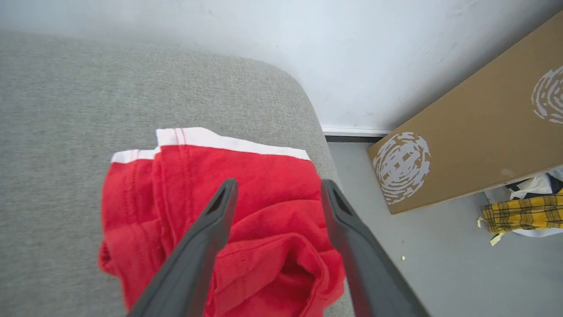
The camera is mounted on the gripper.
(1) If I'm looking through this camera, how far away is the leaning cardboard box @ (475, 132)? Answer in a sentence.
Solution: The camera sees the leaning cardboard box @ (475, 132) at a depth of 48.5 cm.
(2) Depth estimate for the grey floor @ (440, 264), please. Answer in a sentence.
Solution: The estimated depth of the grey floor @ (440, 264) from the camera is 62.0 cm.
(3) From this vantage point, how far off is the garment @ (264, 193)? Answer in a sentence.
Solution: The camera sees the garment @ (264, 193) at a depth of 16.8 cm.
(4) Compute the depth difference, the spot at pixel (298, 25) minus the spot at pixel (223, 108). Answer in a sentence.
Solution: Behind the spot at pixel (223, 108), at a greater camera distance, sits the spot at pixel (298, 25), by 12.7 cm.
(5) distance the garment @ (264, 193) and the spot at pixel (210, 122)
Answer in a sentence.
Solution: Between the garment @ (264, 193) and the spot at pixel (210, 122), the distance is 9.7 cm.
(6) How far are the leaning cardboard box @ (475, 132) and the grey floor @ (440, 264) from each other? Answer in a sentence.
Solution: As the crow flies, the leaning cardboard box @ (475, 132) to the grey floor @ (440, 264) is 39.8 cm.
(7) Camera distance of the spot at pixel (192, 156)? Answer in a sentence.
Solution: The spot at pixel (192, 156) is at a depth of 15.2 cm.
